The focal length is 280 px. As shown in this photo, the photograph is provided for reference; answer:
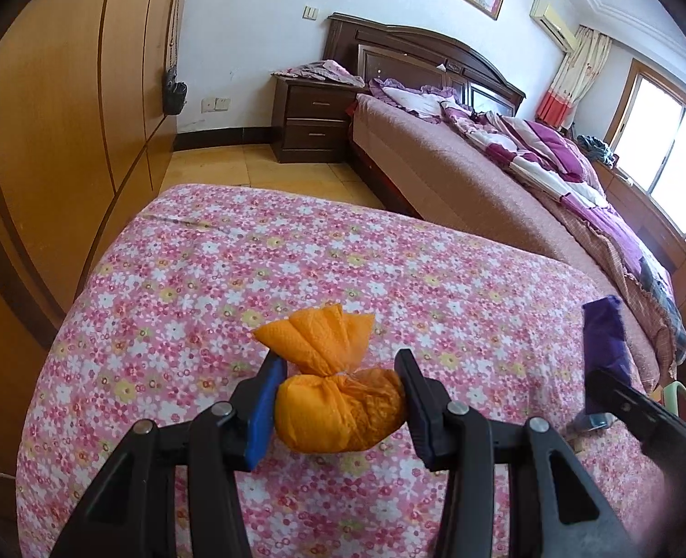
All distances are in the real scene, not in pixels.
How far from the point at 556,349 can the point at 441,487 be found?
16.3 centimetres

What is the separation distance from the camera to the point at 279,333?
0.370 ft

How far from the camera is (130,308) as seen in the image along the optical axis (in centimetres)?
13.8

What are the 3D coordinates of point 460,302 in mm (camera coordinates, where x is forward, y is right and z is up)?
(201, 90, -17)

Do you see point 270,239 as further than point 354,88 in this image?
No

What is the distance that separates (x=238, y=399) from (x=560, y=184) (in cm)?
117.4

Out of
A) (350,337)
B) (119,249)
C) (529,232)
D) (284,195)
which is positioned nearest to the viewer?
(350,337)

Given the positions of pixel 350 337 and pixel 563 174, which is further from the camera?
pixel 563 174

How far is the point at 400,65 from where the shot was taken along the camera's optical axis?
1.484 metres

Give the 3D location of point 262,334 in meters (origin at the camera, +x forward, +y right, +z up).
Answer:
(0.113, -0.034, -0.023)

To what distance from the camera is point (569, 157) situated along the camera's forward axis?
109.9cm

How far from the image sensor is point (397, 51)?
1.458 m

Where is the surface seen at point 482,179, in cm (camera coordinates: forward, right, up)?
(82.7, 47.1, 33.6)

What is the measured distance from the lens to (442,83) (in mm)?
1647

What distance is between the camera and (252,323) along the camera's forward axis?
154 mm

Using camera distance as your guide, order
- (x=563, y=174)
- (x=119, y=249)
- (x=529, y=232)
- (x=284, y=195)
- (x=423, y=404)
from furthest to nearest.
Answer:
(x=563, y=174) > (x=529, y=232) > (x=284, y=195) > (x=119, y=249) > (x=423, y=404)

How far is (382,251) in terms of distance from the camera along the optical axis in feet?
0.729

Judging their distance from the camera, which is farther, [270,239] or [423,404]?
[270,239]

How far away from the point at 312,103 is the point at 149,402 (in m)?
1.610

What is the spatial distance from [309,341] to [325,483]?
68 mm

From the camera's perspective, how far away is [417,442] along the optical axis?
0.252 ft

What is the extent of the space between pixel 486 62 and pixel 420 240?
2.600m

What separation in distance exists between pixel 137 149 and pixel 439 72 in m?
2.015
